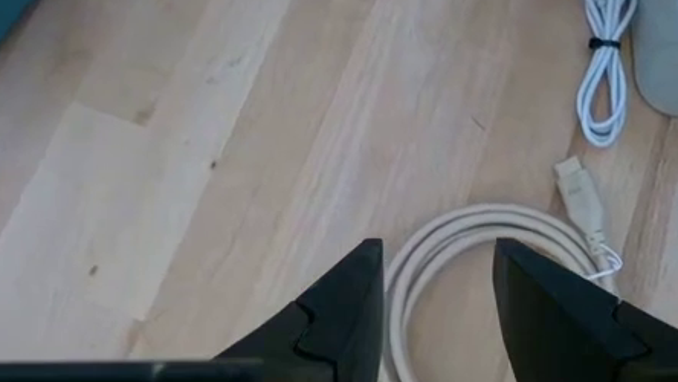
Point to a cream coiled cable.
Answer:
[466,233]

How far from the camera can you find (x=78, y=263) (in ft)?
0.94

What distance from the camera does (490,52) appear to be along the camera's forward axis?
29.0cm

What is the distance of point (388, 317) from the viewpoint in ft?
0.85

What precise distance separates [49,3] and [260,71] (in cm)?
13.5

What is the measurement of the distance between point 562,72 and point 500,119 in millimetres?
50

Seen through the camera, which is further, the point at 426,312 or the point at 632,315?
the point at 426,312

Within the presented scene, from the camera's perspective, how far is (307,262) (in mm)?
278

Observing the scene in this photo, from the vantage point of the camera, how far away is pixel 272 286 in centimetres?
27.8

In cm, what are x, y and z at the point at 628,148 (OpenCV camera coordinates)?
(17.1, -2.5, 27.5)

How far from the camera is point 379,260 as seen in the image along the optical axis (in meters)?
0.10

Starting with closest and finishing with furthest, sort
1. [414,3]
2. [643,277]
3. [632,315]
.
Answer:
[632,315], [643,277], [414,3]

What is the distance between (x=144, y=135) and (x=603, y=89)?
272mm

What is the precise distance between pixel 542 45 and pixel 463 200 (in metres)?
0.11

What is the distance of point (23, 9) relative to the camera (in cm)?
30.1

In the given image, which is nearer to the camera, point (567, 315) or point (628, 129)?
point (567, 315)

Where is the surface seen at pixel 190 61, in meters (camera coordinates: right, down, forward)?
(-0.088, -0.077, 0.300)

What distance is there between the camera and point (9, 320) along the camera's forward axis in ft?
0.93
